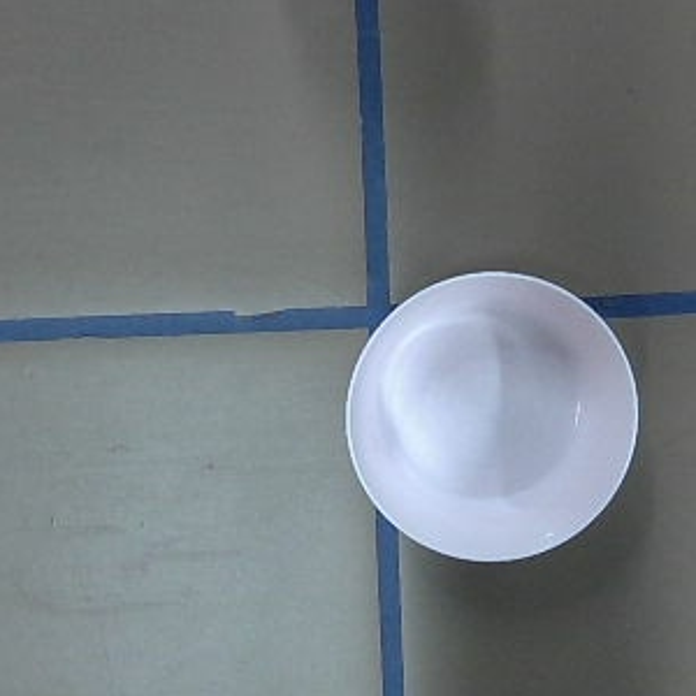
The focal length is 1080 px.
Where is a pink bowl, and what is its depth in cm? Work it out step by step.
Pixel: (493, 414)
Opposite edges: (346, 417), (641, 417)
Size in the image = 641 - 346 = 295 px
Actual size ~ 12.1 cm
Distance from the camera = focal length * actual size / size in the image = 1080 * 12.1 / 295 = 44.3 cm
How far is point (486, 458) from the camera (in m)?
0.479
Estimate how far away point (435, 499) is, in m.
0.473
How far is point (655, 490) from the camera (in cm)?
48.4
